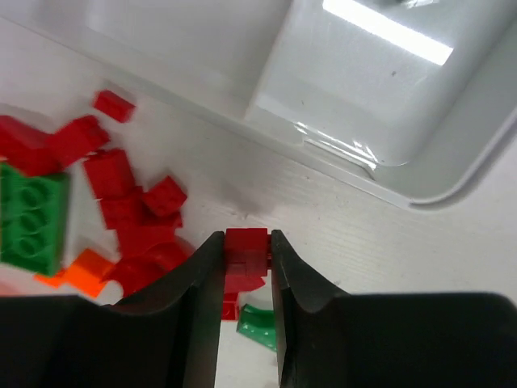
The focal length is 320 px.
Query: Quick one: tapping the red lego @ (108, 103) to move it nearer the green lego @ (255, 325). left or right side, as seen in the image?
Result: left
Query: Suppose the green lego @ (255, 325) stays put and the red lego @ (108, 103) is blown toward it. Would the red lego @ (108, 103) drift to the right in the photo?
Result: yes
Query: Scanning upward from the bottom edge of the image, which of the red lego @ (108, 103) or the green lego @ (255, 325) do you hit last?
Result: the red lego
